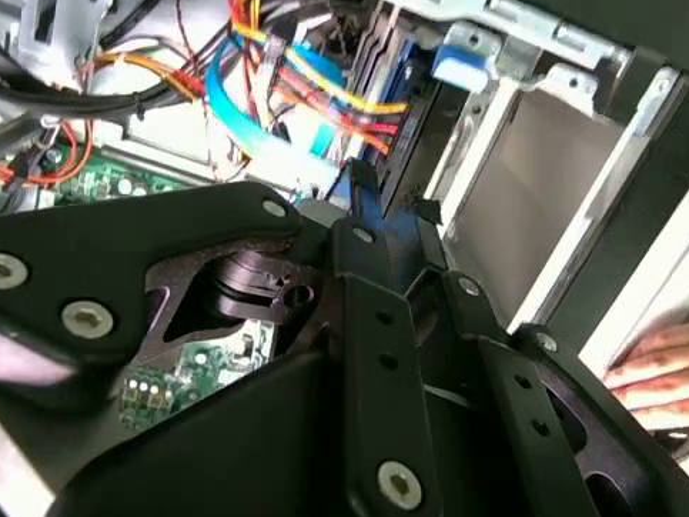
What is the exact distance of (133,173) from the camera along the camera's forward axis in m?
0.344

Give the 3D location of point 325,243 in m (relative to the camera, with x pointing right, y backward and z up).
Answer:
(-0.004, -0.120, 0.003)

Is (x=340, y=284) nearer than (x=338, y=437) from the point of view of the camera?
No

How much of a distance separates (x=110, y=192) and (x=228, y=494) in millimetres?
320

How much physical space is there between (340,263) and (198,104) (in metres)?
0.262

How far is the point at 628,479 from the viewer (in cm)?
9.6

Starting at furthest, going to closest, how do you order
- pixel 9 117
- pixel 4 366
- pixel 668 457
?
pixel 9 117, pixel 668 457, pixel 4 366

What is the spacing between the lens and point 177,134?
0.345 m

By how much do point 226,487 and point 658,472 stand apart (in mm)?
73

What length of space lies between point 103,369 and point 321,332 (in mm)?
42

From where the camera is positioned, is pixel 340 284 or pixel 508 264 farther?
pixel 508 264

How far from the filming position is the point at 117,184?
345 mm

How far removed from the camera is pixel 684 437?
422mm

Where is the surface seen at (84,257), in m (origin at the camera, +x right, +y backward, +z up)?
(-0.035, -0.076, 0.000)

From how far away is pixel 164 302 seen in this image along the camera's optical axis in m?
0.092

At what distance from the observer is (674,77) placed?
0.569 ft

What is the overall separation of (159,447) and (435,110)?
155mm

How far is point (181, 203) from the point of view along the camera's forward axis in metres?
0.098

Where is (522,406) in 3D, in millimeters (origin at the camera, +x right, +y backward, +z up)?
(28, -88, -23)

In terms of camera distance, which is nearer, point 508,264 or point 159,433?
point 159,433

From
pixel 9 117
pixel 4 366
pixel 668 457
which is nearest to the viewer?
pixel 4 366

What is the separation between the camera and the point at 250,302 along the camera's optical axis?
0.363 feet

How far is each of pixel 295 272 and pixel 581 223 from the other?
0.127 meters
